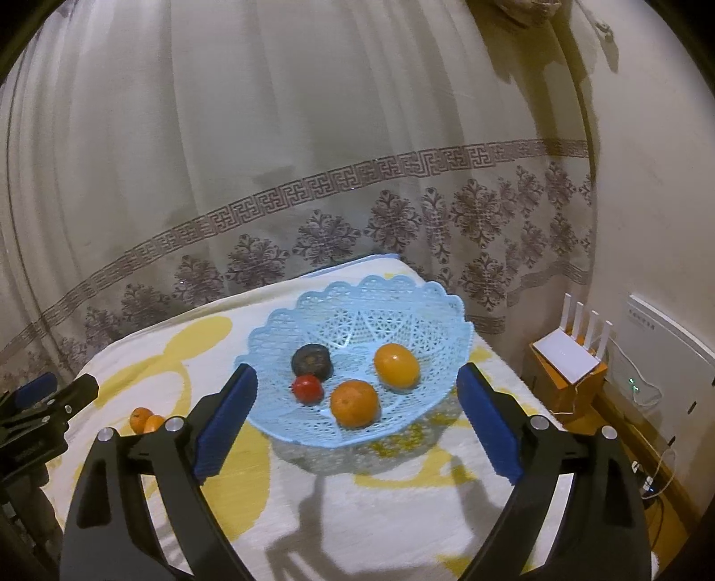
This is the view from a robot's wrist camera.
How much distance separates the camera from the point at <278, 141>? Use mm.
Approximately 467 mm.

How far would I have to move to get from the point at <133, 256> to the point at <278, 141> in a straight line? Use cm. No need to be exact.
Approximately 41 cm.

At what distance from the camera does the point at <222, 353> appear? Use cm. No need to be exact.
Approximately 36 cm.

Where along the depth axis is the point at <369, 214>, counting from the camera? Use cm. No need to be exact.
Approximately 56 cm.

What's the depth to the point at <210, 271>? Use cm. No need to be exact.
Approximately 55 cm.

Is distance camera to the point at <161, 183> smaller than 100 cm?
Yes.

